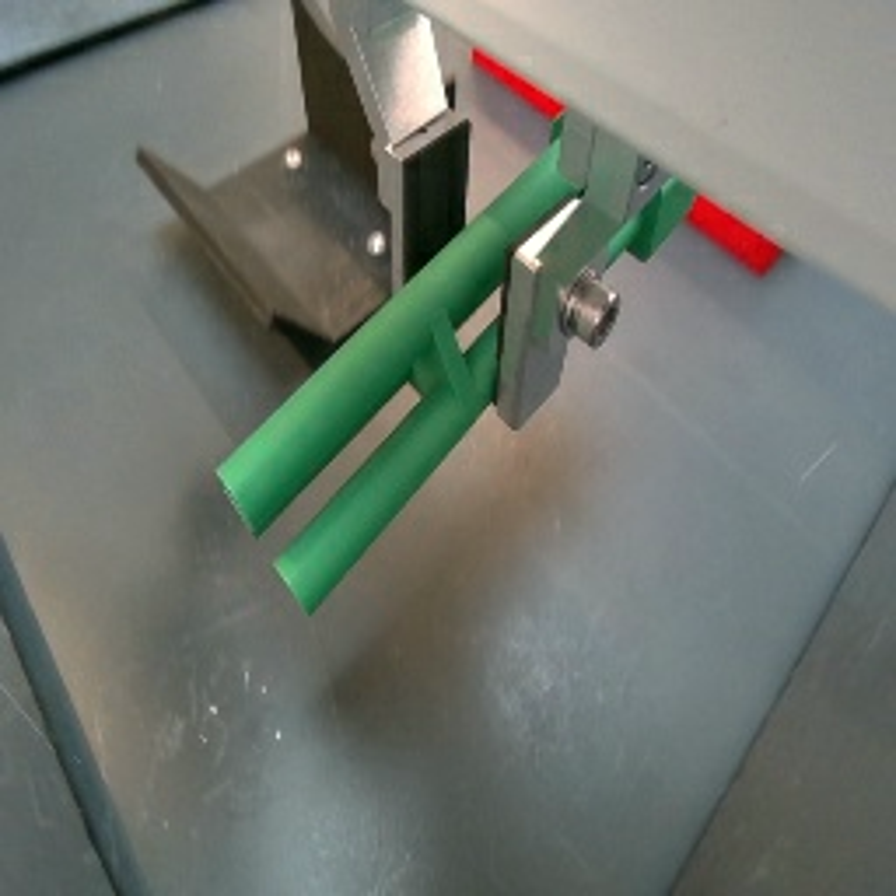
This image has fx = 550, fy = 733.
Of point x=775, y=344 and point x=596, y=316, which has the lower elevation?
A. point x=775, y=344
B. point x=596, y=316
A
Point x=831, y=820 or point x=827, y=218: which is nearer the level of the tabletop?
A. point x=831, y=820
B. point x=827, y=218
A
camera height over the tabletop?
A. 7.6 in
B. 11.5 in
A
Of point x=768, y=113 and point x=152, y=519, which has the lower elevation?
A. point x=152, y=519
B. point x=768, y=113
A
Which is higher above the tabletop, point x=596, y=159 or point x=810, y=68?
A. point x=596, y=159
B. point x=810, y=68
B
